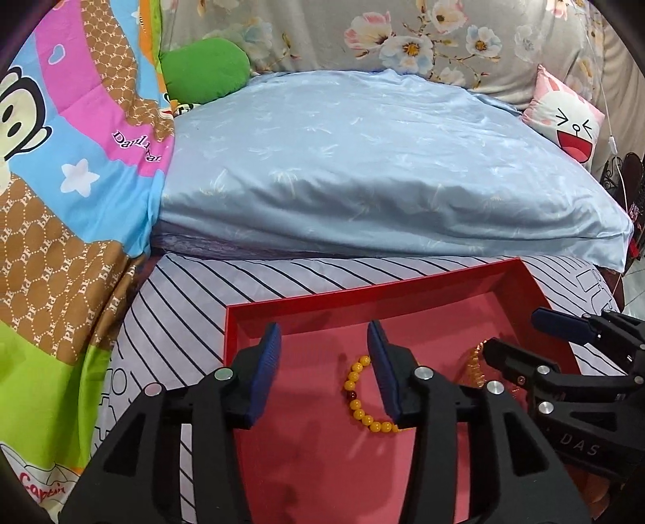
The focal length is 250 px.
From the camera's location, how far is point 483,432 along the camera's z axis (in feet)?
0.159

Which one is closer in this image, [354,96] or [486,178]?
[486,178]

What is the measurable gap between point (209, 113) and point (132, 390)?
61.6cm

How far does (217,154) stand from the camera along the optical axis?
0.310 m

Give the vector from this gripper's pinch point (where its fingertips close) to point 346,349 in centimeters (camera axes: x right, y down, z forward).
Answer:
(1.8, 3.0, 4.4)

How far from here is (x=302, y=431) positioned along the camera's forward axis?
0.447 feet

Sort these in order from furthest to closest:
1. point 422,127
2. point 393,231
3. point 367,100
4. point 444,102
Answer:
point 444,102
point 367,100
point 422,127
point 393,231

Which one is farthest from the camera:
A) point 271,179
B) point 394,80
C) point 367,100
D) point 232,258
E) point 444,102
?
point 394,80

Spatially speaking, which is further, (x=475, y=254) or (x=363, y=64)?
(x=363, y=64)

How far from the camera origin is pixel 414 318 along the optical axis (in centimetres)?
18.8

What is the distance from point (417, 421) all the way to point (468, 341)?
14.3 centimetres

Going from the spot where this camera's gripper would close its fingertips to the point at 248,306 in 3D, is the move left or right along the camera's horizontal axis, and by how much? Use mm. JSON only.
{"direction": "left", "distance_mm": 46}

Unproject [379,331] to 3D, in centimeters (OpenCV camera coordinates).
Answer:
(2.5, 3.1, 10.5)

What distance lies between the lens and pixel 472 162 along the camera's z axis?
1.007ft

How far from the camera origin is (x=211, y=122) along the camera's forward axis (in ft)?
1.413

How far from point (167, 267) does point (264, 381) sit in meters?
0.217

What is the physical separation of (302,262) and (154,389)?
0.596ft

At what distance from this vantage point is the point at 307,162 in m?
0.285

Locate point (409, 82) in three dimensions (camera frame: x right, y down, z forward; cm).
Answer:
(31.1, -64.3, 67.4)

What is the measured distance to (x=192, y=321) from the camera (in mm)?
192

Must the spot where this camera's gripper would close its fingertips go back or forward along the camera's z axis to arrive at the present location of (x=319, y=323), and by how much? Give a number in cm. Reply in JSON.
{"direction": "forward", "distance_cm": 4.5}

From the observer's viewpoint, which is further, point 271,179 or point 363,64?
point 363,64

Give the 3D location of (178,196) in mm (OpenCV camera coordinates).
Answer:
(-180, -82, 264)

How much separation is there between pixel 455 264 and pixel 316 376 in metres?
0.173

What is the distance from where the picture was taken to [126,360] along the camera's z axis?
0.528 feet

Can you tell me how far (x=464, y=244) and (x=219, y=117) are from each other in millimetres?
542

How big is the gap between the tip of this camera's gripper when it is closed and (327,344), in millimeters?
54
